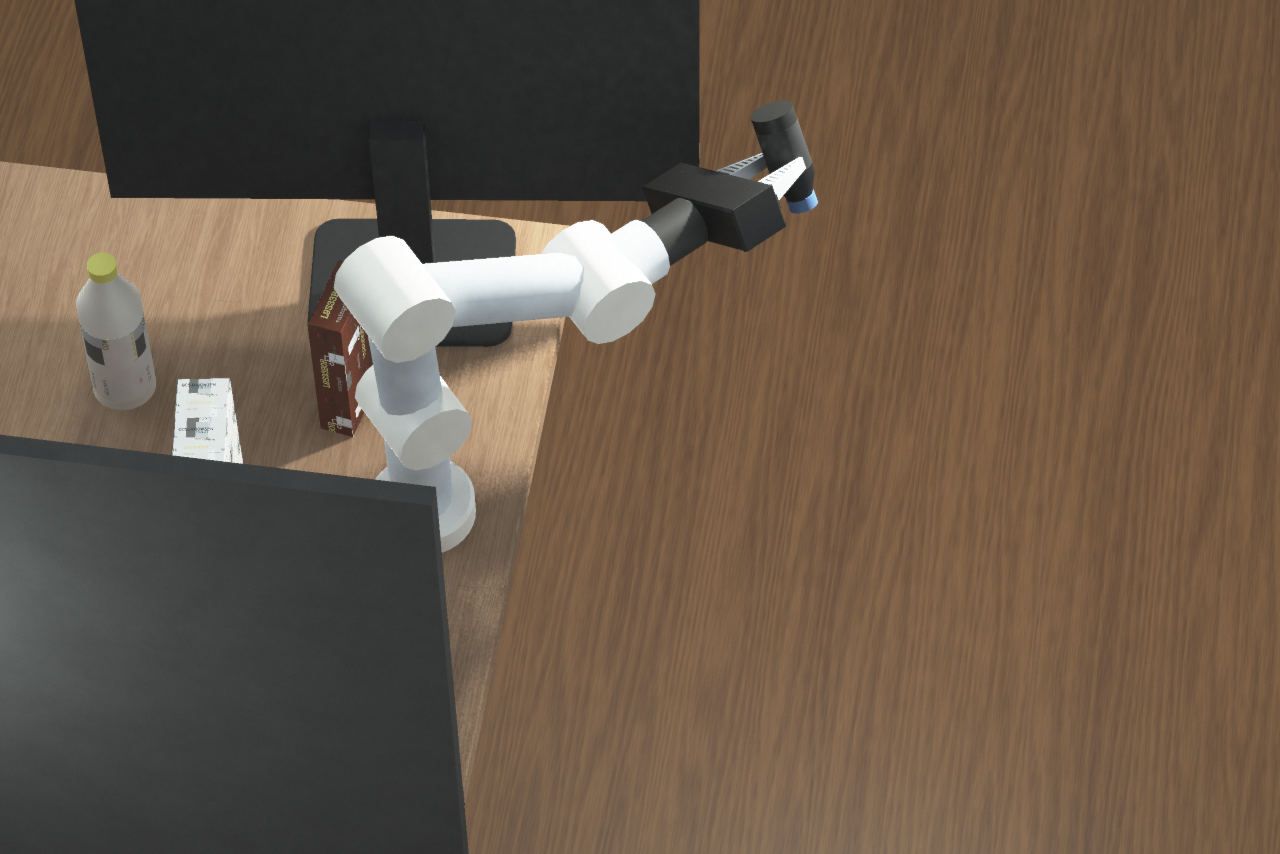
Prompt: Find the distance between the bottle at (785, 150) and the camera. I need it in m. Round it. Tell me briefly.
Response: About 4.1 m.

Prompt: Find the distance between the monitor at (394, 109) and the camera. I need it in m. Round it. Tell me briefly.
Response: About 4.1 m.

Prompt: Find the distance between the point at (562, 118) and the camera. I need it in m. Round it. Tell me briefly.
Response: About 4.1 m.

